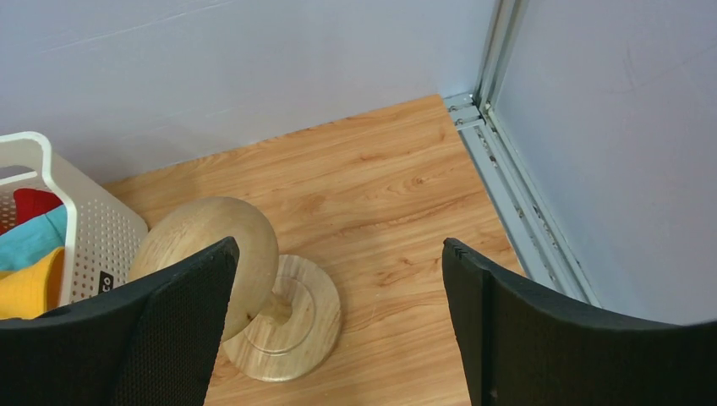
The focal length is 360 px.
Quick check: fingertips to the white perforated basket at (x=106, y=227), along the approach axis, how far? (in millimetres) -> Around 174 millimetres to go.
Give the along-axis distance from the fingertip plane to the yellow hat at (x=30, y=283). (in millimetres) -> Approx. 71 millimetres.
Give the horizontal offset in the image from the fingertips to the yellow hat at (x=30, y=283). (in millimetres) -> It comes to 287 millimetres left.
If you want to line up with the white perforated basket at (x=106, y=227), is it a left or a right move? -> Left for the white perforated basket at (x=106, y=227).
